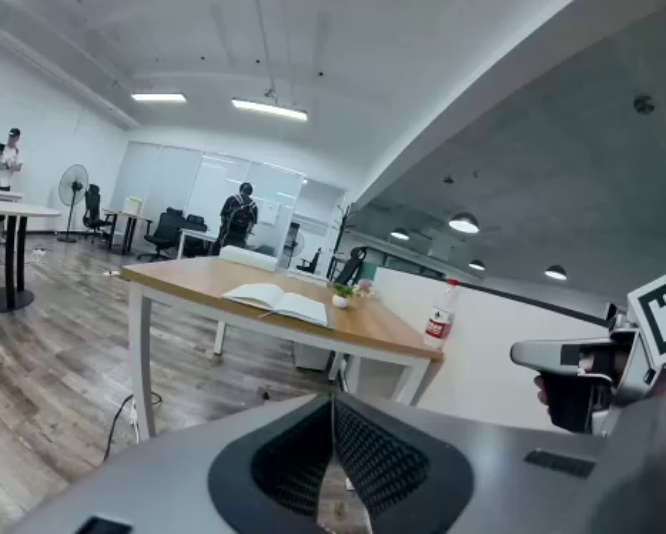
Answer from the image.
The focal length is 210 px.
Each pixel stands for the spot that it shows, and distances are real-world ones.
Distance (the spot at pixel 186,110, the spot at pixel 271,117):
1.9 m
the notebook at pixel 281,304 depth:
0.6 m
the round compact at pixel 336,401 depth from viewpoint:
No round compact in view
the spot at pixel 330,136 camera depth:
3.9 m
